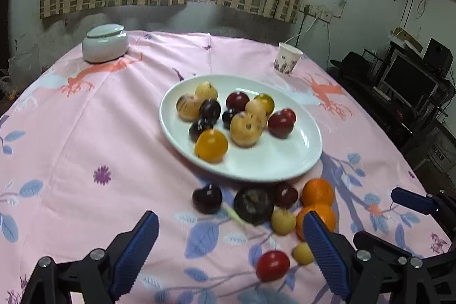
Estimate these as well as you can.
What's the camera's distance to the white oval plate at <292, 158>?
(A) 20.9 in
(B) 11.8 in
B
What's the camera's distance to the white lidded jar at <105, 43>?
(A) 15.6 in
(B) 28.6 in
A
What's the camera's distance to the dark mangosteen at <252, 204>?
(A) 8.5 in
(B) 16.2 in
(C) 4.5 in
A
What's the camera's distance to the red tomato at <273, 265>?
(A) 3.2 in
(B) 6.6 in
B
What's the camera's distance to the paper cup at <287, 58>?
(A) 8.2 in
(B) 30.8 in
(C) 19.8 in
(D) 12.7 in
C
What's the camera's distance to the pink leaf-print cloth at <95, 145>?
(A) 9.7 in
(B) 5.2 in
A
